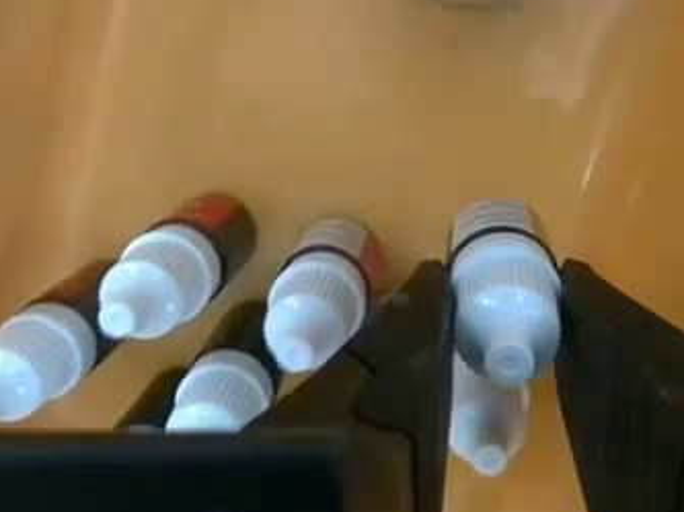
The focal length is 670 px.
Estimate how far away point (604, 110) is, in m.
0.144
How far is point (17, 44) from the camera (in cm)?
13.0
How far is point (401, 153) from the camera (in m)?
0.148
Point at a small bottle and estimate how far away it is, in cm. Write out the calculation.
Pixel: (185, 258)
Endpoints: (140, 236), (207, 303)
Size in pixels = sqrt((207 - 140)^2 + (303 - 236)^2) = 95 px
Physical size: about 1.7 cm
Depth = focal length * physical size / size in pixels = 670 * 1.7 / 95 = 12.0 cm
